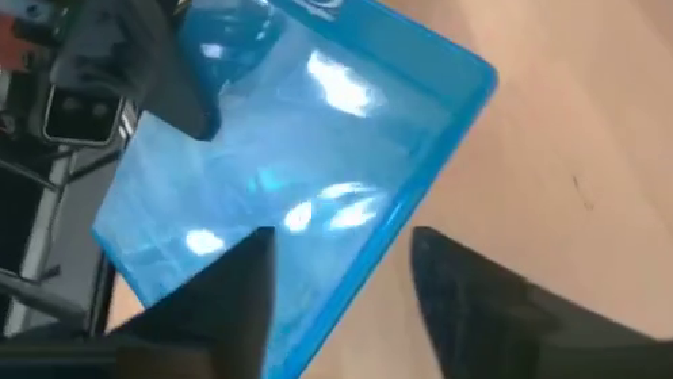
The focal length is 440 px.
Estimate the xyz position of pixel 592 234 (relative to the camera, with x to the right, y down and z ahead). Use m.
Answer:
(0.135, 0.024, 0.239)

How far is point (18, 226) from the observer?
1.932 meters

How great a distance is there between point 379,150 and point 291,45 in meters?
0.053

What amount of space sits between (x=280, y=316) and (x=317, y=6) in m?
0.115

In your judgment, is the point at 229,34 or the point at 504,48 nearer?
the point at 229,34

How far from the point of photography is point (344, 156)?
6.06 inches

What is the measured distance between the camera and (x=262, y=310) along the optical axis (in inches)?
3.59

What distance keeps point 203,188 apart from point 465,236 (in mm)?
163

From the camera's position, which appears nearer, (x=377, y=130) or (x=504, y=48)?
(x=377, y=130)

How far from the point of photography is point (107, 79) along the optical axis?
0.199 m

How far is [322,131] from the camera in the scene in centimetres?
15.8

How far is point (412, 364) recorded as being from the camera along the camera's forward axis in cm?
25.3

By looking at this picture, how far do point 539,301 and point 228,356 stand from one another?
0.049 metres

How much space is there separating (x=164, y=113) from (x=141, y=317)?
0.143 metres

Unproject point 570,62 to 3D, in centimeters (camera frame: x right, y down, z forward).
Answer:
(15.2, -8.2, 28.9)

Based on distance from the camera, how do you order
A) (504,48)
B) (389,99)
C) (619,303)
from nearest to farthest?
(389,99) → (619,303) → (504,48)

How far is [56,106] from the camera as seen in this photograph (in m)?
0.223

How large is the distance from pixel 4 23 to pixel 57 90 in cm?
4.9

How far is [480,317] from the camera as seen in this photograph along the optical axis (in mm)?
82

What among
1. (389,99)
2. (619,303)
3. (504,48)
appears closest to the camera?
(389,99)

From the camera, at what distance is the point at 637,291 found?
21.9 cm

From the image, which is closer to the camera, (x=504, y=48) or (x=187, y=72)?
(x=187, y=72)

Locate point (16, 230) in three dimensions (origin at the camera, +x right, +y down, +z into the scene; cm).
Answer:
(-147.2, 19.1, 192.6)
